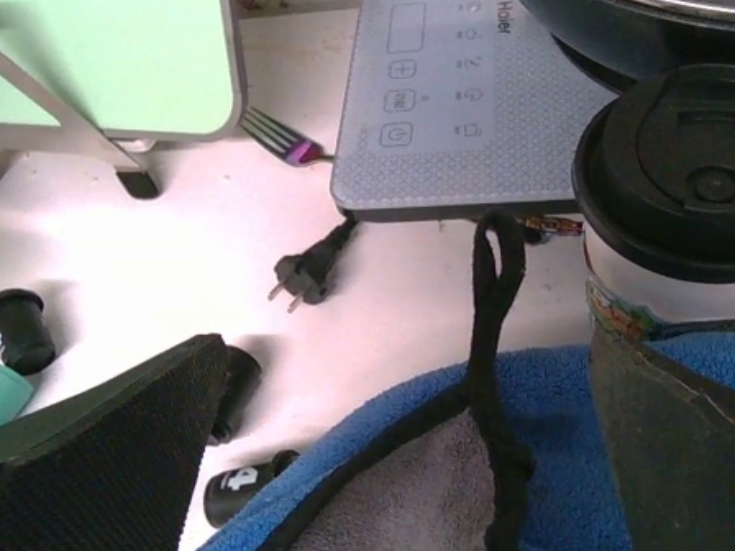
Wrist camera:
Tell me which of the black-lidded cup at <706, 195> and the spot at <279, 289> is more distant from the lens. the spot at <279, 289>
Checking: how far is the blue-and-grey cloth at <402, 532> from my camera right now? 20 centimetres
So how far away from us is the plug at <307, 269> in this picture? 34 centimetres
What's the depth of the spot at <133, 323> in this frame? 38 centimetres
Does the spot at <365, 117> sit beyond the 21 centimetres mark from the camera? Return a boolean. true
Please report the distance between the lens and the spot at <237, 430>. 32 centimetres
